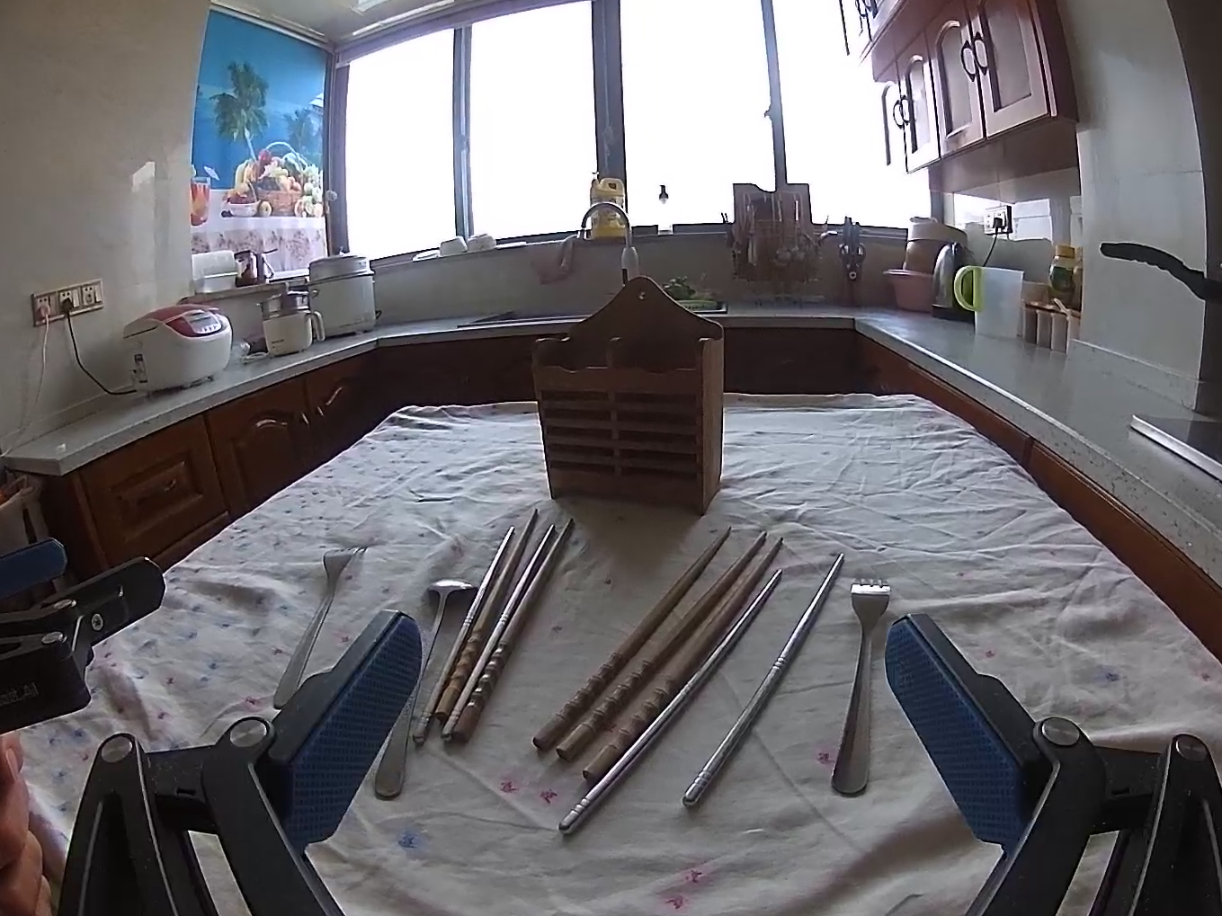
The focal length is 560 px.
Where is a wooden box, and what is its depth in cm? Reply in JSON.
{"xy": [628, 390], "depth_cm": 43.0}
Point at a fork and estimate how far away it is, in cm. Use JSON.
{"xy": [867, 592], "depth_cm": 29.6}
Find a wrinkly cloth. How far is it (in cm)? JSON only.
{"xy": [787, 889], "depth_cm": 14.3}
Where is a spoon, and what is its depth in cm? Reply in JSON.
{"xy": [393, 763], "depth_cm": 20.1}
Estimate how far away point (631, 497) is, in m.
0.461
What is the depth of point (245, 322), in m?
1.518
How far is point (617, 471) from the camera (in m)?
0.456
